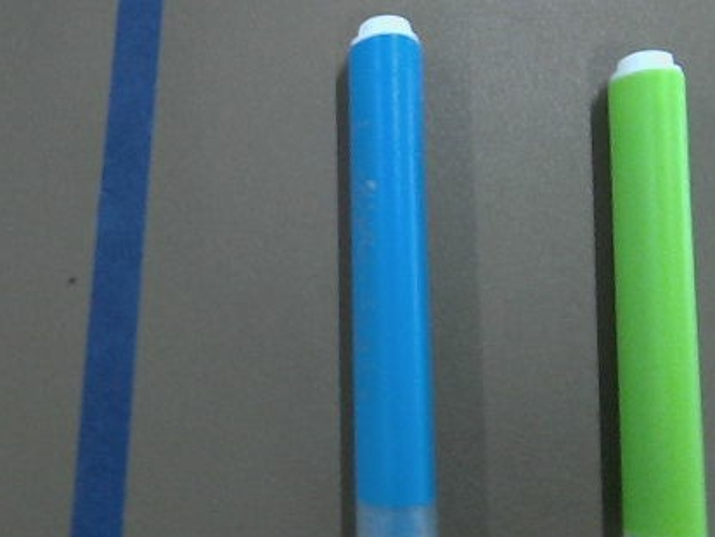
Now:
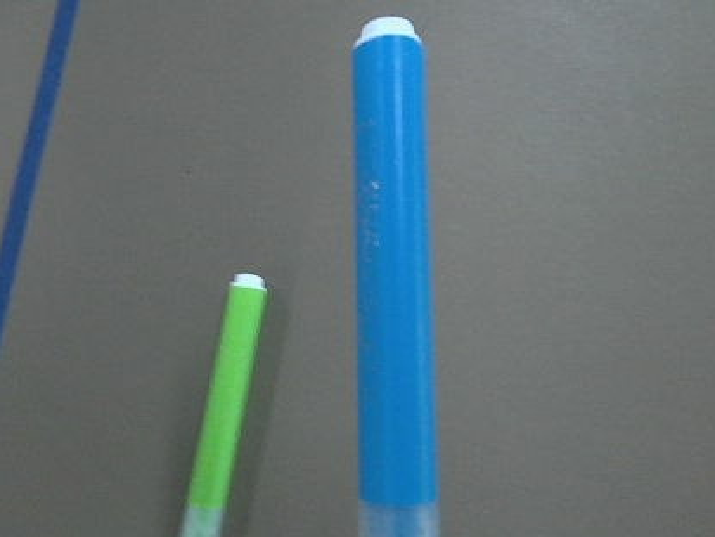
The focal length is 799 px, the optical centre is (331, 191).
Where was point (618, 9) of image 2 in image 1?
out of view
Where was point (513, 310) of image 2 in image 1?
out of view
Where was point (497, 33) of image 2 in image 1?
out of view
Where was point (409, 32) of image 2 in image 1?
moved
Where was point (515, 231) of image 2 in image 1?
out of view
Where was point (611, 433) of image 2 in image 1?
out of view
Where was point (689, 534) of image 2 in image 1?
out of view
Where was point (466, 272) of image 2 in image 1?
out of view
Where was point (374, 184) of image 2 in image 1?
moved
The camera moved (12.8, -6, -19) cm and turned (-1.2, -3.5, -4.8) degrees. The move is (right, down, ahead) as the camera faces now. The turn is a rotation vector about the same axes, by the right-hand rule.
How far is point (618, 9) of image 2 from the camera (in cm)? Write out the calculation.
Same point in image 1: out of view, so can't triangulate
Depth by eye ≈ 39.1 cm
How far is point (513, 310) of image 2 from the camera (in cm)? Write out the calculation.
Same point in image 1: out of view, so can't triangulate
Depth by eye ≈ 36.1 cm
